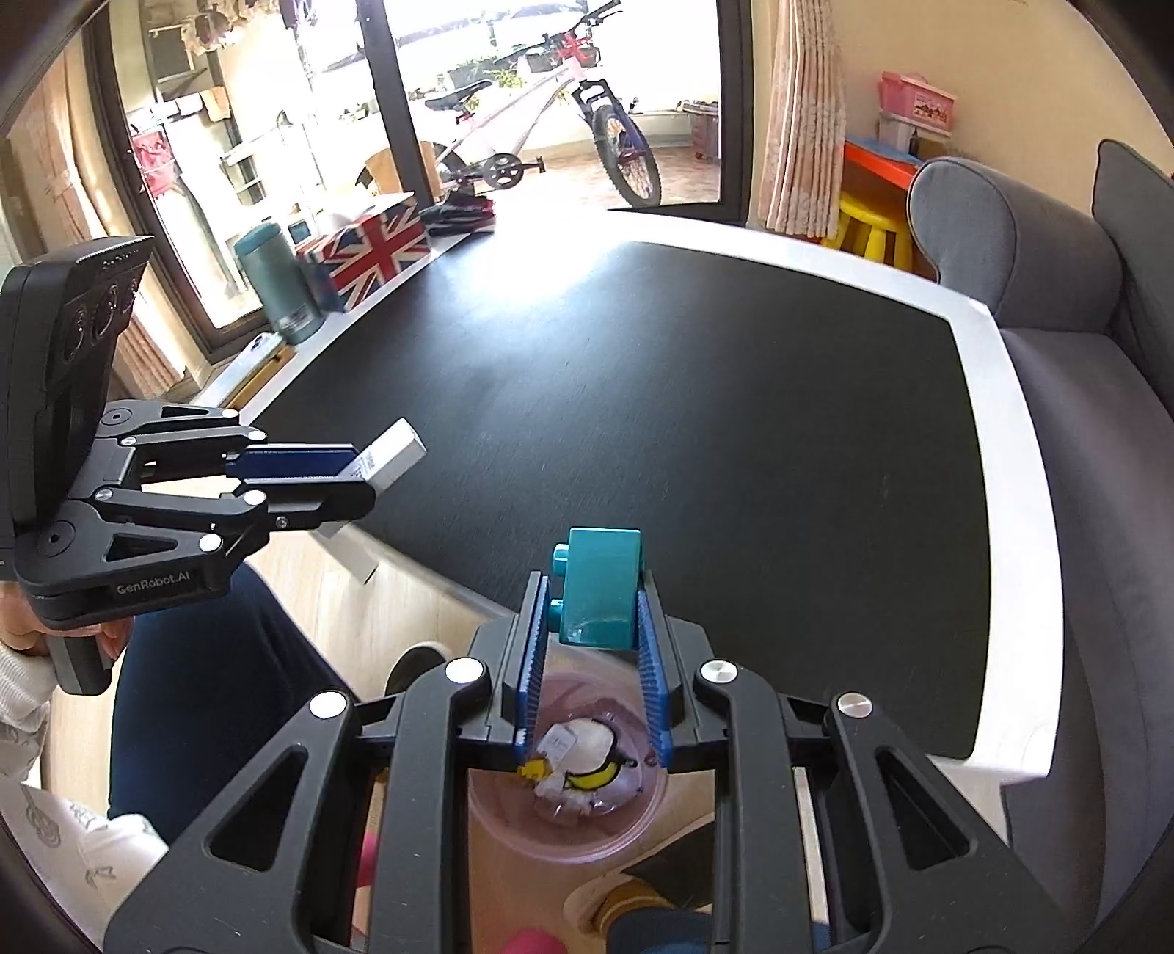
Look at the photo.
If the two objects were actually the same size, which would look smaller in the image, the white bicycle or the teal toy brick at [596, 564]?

The white bicycle

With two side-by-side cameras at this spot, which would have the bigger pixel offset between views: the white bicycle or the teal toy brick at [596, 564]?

The teal toy brick

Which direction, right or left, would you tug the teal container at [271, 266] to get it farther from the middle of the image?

Left

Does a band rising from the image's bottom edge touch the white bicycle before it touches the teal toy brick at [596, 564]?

No

